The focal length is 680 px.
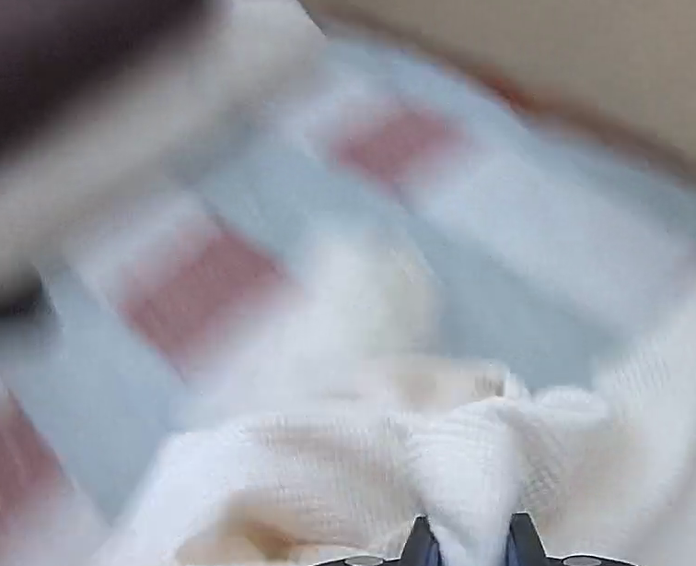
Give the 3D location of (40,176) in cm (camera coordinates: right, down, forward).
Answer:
(-15.3, -5.6, 31.4)

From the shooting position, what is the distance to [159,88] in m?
0.341

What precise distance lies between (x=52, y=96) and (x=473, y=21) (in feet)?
0.777

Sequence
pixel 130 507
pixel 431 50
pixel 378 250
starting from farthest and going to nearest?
pixel 431 50, pixel 378 250, pixel 130 507

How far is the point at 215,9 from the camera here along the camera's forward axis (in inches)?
13.73

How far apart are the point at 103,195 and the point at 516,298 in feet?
0.701

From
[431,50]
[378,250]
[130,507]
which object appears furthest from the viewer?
[431,50]

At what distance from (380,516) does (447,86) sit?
0.966ft

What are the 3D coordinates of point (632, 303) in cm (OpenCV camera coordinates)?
(11.5, 0.7, 26.4)

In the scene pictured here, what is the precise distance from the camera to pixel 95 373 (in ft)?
0.932

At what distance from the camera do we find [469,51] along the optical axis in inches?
15.78

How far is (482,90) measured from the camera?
379 mm

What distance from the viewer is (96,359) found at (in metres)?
0.289

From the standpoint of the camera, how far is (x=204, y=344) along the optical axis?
282mm

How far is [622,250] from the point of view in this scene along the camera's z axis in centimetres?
28.4

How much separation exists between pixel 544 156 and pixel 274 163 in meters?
0.139

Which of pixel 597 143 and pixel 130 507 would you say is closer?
pixel 130 507

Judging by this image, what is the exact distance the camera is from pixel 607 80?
1.094 ft

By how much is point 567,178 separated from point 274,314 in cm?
15.5

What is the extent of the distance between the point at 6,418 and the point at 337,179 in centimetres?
19.4

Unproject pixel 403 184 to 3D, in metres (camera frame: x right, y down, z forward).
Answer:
(0.026, -0.048, 0.333)

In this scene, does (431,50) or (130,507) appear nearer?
(130,507)

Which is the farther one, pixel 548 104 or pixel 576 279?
pixel 548 104
